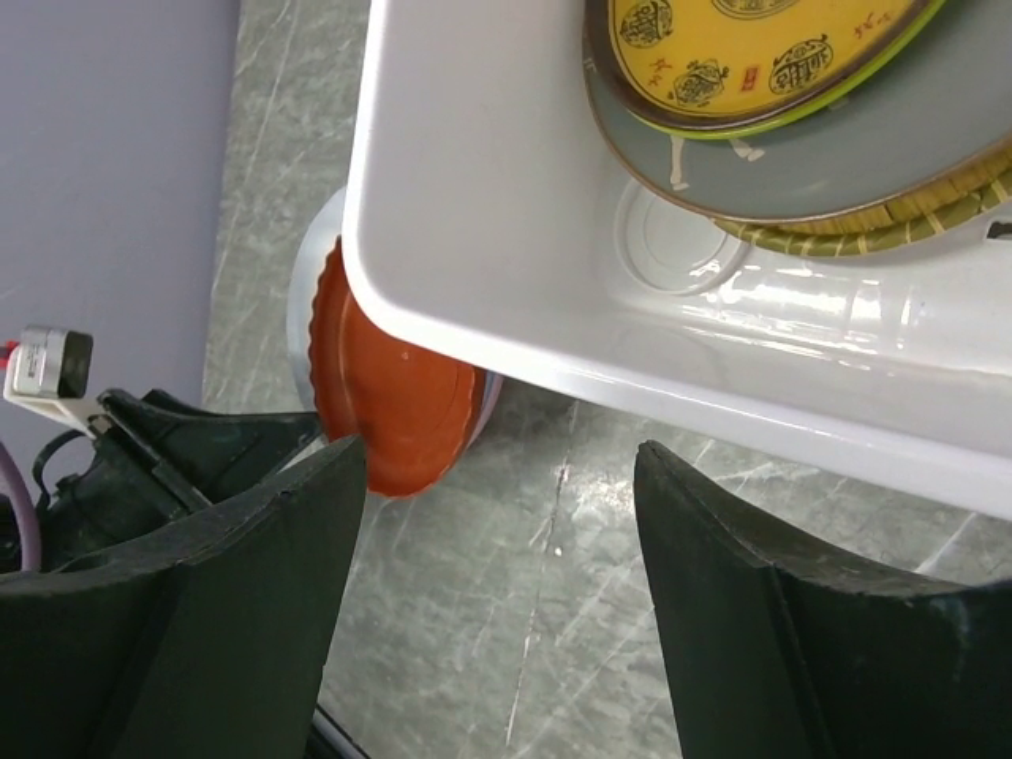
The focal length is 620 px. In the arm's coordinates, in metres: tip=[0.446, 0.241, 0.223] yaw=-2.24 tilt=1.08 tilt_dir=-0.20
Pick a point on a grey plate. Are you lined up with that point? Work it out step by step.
Grey plate: at (933, 111)
Going straight down, the gripper lands at: (782, 423)
Offset right in the image ≈ 0.076 m
Offset up in the image ≈ 0.104 m
Image right, in the arm's axes = (cos(yaw), sin(yaw)) = (cos(-2.24), sin(-2.24)) = (-0.620, -0.784)
Image up, in the arm's axes = (-sin(yaw), cos(yaw)) = (0.784, -0.620)
Move = offset right * image right + offset up * image up = 0.076 * (-0.620, -0.784) + 0.104 * (0.784, -0.620) = (0.034, -0.124) m
New position = tip + move = (0.446, 0.241) + (0.034, -0.124) = (0.480, 0.117) m
Distance to move = sqrt(0.034^2 + (-0.124)^2) = 0.129 m
Lined up (within 0.02 m)? 0.129 >= 0.02, so no
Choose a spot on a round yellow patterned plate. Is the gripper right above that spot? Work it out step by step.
Round yellow patterned plate: at (707, 70)
Going straight down, the gripper lands at: (782, 423)
Offset right in the image ≈ -0.001 m
Offset up in the image ≈ 0.145 m
Image right, in the arm's axes = (cos(yaw), sin(yaw)) = (cos(-2.24), sin(-2.24)) = (-0.620, -0.784)
Image up, in the arm's axes = (-sin(yaw), cos(yaw)) = (0.784, -0.620)
Move = offset right * image right + offset up * image up = -0.001 * (-0.620, -0.784) + 0.145 * (0.784, -0.620) = (0.114, -0.089) m
New position = tip + move = (0.446, 0.241) + (0.114, -0.089) = (0.560, 0.152) m
Distance to move = sqrt(0.114^2 + (-0.089)^2) = 0.145 m
Lined up (within 0.02 m)? 0.145 >= 0.02, so no
